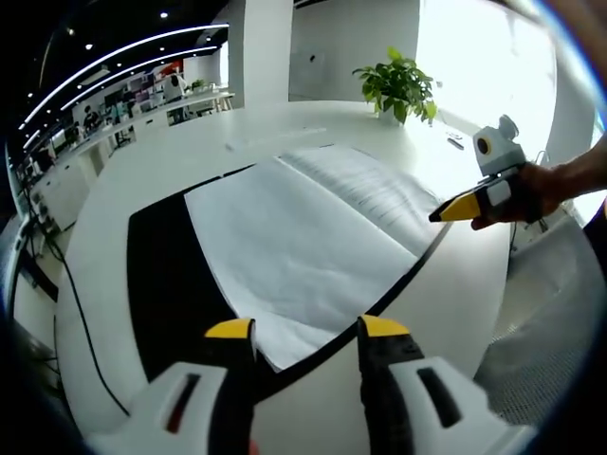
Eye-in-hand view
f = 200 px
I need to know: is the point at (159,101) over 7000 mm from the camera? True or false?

False

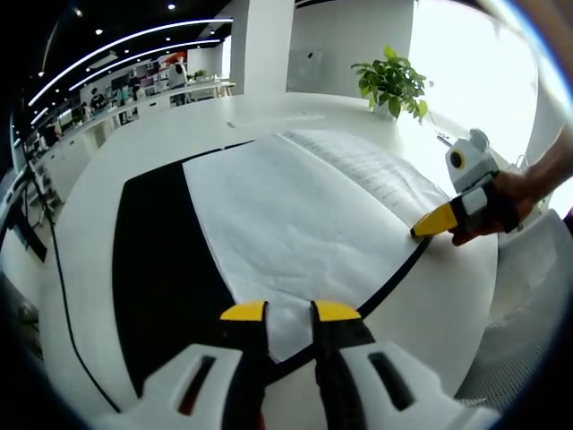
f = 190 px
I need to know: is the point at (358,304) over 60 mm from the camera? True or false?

True

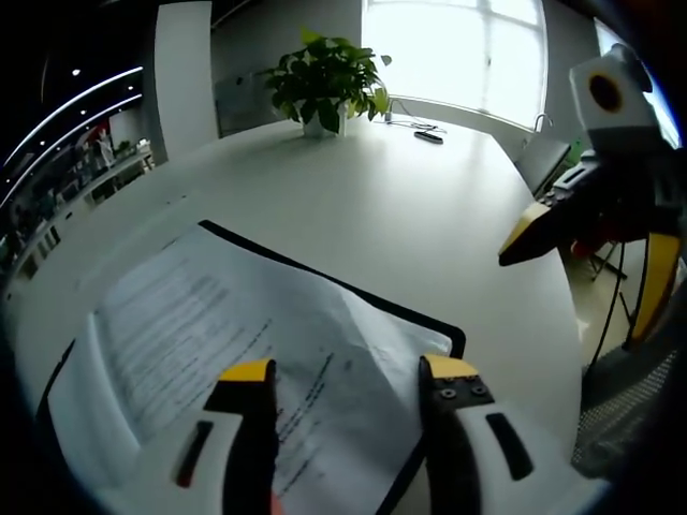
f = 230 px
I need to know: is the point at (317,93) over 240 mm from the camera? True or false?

True

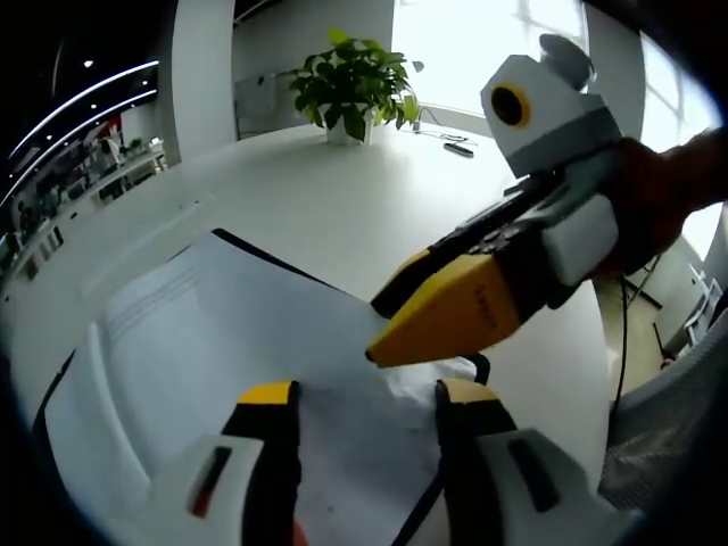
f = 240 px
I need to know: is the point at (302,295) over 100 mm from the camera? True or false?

True

